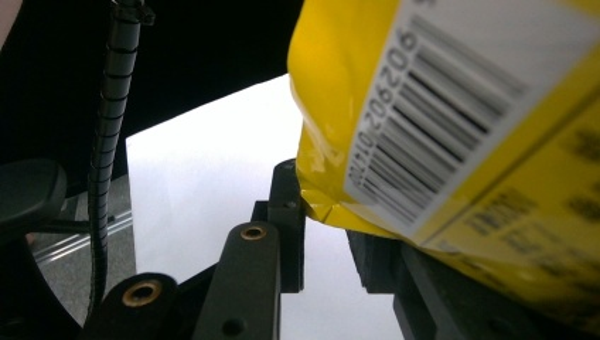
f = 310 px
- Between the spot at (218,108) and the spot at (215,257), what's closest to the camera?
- The spot at (215,257) sits closer.
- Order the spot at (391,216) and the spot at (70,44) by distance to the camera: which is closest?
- That would be the spot at (391,216).
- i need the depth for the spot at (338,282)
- Somewhere near 21.0 centimeters.
